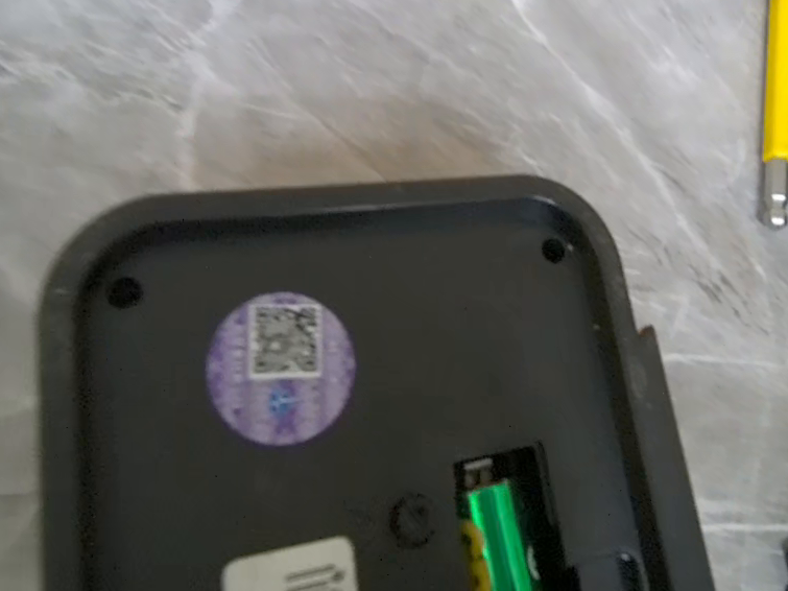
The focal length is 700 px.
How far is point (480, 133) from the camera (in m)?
0.182
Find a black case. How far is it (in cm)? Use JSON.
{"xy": [471, 282], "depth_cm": 13.0}
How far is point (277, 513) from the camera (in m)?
0.109
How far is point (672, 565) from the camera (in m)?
0.122
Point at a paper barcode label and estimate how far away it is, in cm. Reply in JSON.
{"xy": [304, 577], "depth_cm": 10.7}
